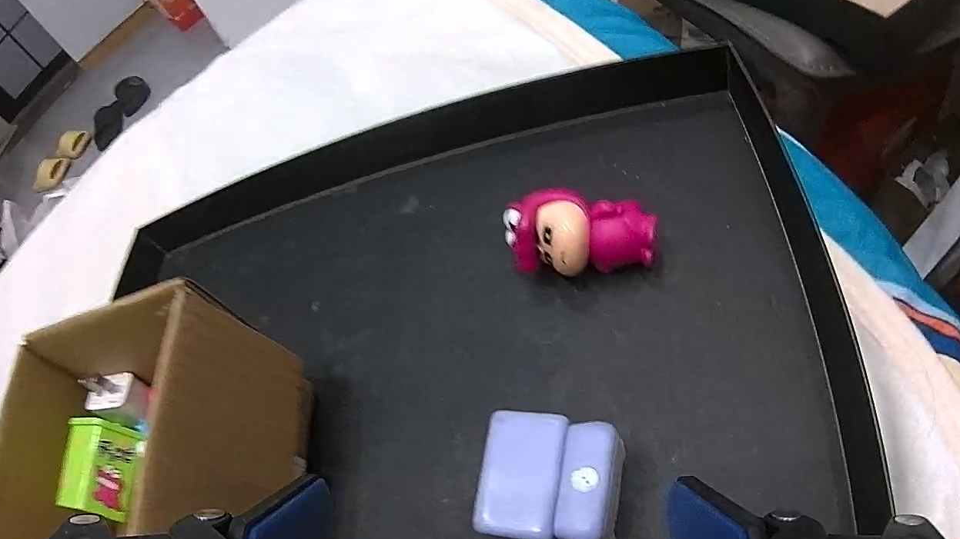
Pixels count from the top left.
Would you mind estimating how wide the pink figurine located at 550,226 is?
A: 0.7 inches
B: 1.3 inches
B
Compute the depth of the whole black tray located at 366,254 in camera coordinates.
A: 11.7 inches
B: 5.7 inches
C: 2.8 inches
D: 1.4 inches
A
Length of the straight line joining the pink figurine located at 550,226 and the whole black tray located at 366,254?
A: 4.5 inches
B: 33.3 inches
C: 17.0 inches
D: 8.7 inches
A
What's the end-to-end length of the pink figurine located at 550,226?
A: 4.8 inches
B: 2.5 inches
B
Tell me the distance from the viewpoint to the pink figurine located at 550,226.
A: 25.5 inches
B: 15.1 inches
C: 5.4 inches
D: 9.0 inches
D
